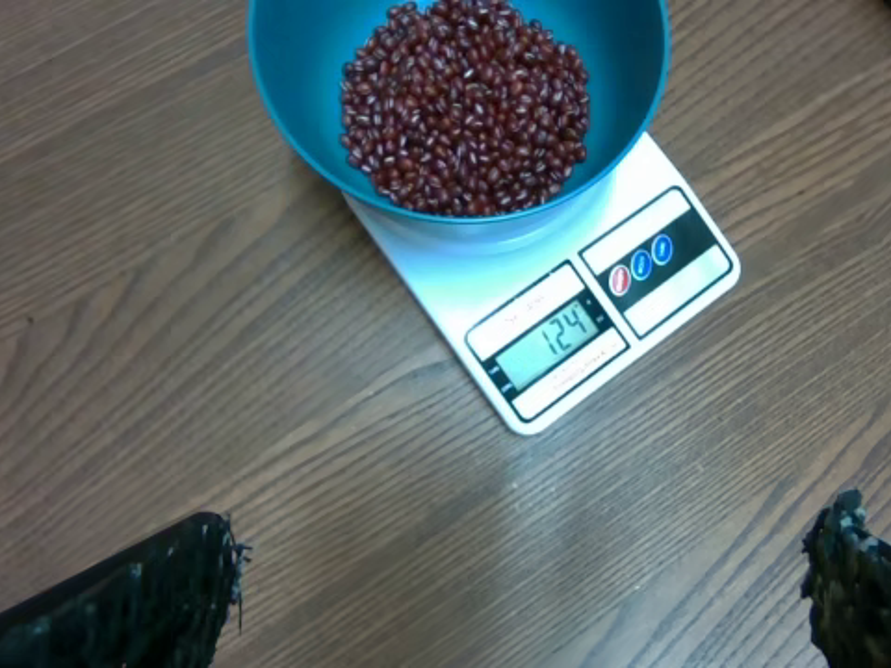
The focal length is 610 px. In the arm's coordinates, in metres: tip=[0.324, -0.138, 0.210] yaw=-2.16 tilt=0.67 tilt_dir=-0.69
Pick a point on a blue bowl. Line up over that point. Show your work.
Blue bowl: at (286, 84)
Where the gripper would land: (494, 490)
Offset right in the picture ≈ -0.090 m
Offset up in the picture ≈ 0.165 m
Picture right, in the arm's axes = (cos(yaw), sin(yaw)) = (cos(-2.16), sin(-2.16)) = (-0.556, -0.831)
Picture up, in the arm's axes = (-sin(yaw), cos(yaw)) = (0.831, -0.556)
Move = offset right × picture right + offset up × picture up = -0.090 × (-0.556, -0.831) + 0.165 × (0.831, -0.556) = (0.187, -0.017) m
New position = tip + move = (0.324, -0.138) + (0.187, -0.017) = (0.511, -0.155) m
Length of the move = √(0.187² + (-0.017)²) = 0.188 m
Already lined up (within 0.02 m)? 0.188 ≥ 0.02, so no
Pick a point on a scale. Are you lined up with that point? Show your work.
Scale: at (685, 281)
Where the gripper would land: (494, 490)
Offset right in the picture ≈ 0.098 m
Offset up in the picture ≈ 0.107 m
Picture right, in the arm's axes = (cos(yaw), sin(yaw)) = (cos(-2.16), sin(-2.16)) = (-0.556, -0.831)
Picture up, in the arm's axes = (-sin(yaw), cos(yaw)) = (0.831, -0.556)
Move = offset right × picture right + offset up × picture up = 0.098 × (-0.556, -0.831) + 0.107 × (0.831, -0.556) = (0.034, -0.141) m
New position = tip + move = (0.324, -0.138) + (0.034, -0.141) = (0.358, -0.279) m
Length of the move = √(0.034² + (-0.141)²) = 0.145 m
Lined up (within 0.02 m)? 0.145 ≥ 0.02, so no
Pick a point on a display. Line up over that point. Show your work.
Display: at (568, 334)
Where the gripper would land: (494, 490)
Offset right in the picture ≈ 0.036 m
Offset up in the picture ≈ 0.077 m
Picture right, in the arm's axes = (cos(yaw), sin(yaw)) = (cos(-2.16), sin(-2.16)) = (-0.556, -0.831)
Picture up, in the arm's axes = (-sin(yaw), cos(yaw)) = (0.831, -0.556)
Move = offset right × picture right + offset up × picture up = 0.036 × (-0.556, -0.831) + 0.077 × (0.831, -0.556) = (0.044, -0.073) m
New position = tip + move = (0.324, -0.138) + (0.044, -0.073) = (0.368, -0.211) m
Length of the move = √(0.044² + (-0.073)²) = 0.085 m
Already lined up (within 0.02 m)? 0.085 ≥ 0.02, so no
